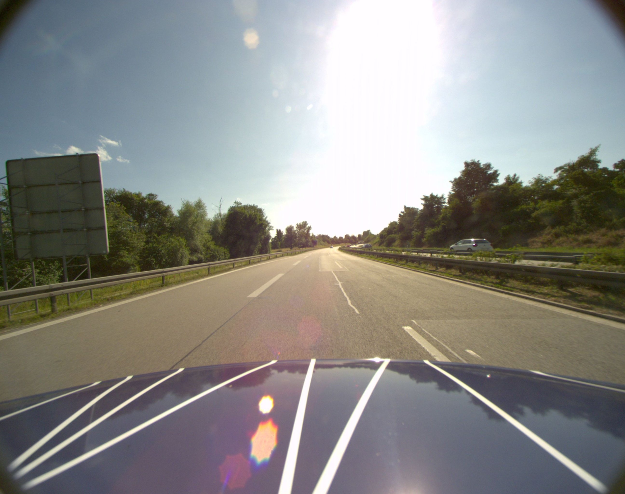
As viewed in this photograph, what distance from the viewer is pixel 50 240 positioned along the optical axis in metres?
8.22

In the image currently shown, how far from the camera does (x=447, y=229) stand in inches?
1730

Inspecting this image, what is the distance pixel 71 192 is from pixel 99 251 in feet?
7.93

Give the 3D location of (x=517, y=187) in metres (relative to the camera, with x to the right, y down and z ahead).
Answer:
(30.02, -9.07, 32.31)

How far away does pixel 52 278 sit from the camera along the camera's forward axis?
17.0 meters

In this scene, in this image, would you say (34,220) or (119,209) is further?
(119,209)

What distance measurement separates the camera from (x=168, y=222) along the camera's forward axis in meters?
33.1

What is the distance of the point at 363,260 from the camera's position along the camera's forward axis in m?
23.9

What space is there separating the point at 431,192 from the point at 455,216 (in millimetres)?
22442

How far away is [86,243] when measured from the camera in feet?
26.7

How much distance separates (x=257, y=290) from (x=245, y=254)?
149ft

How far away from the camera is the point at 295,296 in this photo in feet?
24.4

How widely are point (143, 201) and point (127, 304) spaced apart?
30.0m

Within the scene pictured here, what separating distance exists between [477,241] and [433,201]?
25723mm

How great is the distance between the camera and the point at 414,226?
60413mm

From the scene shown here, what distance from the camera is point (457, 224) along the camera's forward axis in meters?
40.1

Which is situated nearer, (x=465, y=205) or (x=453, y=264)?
(x=453, y=264)

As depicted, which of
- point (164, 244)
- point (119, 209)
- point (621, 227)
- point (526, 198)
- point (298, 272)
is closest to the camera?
point (298, 272)

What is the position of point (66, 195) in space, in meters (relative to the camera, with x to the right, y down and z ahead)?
(-9.21, -1.98, 8.16)

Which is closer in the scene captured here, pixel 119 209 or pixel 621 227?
pixel 621 227

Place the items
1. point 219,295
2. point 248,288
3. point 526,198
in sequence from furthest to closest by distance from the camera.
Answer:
point 526,198, point 248,288, point 219,295

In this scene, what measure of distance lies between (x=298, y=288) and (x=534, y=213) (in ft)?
114

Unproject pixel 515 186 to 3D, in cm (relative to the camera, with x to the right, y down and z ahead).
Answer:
(2987, -934, 3248)
